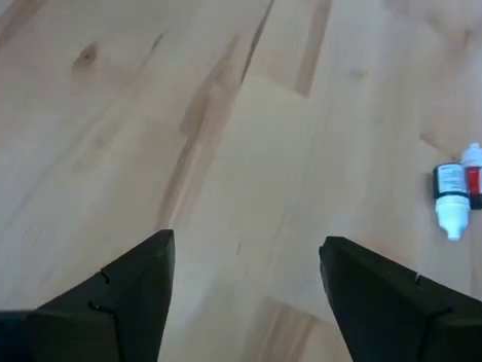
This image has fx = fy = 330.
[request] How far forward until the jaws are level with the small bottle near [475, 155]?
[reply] Approximately 4.6 inches.
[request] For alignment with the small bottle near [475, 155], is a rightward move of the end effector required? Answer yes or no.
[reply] yes
